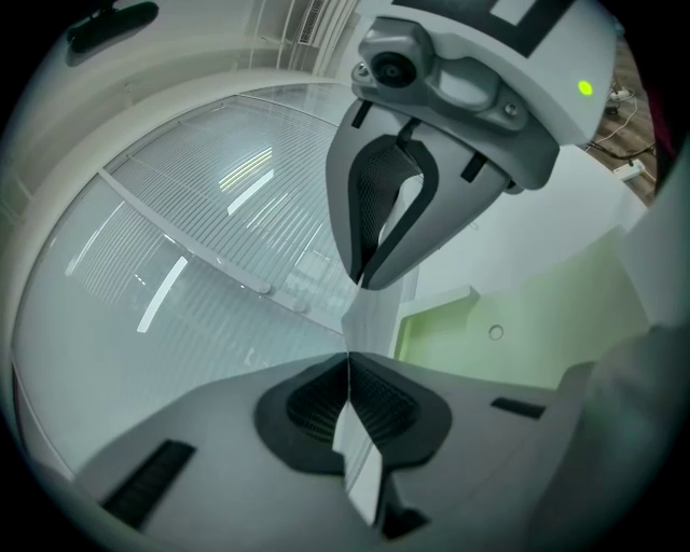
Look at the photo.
How far is the spot at pixel (x=471, y=195) from where the picture was taken? 0.071 m
The spot at pixel (x=298, y=214) is how far from the camera? 0.459 m
Need depth of the spot at pixel (x=372, y=222) from the camera. 0.117 m
how much further is the spot at pixel (x=445, y=348) than the spot at pixel (x=416, y=133) from the cam 0.181 m
What depth would a depth sensor at the camera report for the spot at pixel (x=289, y=230)? 0.429 m
Could you check if the spot at pixel (x=412, y=129) is closer to the camera than 0.18 m? Yes
